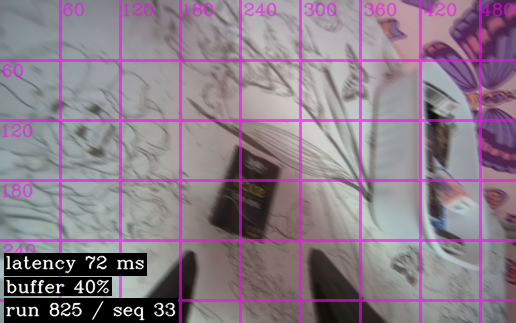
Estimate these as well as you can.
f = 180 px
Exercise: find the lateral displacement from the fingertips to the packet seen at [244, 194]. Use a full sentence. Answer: The lateral move that lines the hand up with the packet seen at [244, 194] is 0.8cm to the left.
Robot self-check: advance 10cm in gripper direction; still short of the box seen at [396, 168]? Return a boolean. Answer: True
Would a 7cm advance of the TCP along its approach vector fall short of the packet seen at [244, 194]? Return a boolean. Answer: False
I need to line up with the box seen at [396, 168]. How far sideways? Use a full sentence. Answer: The side-to-side move that centers the gripper on the box seen at [396, 168] is 17.4cm to the right.
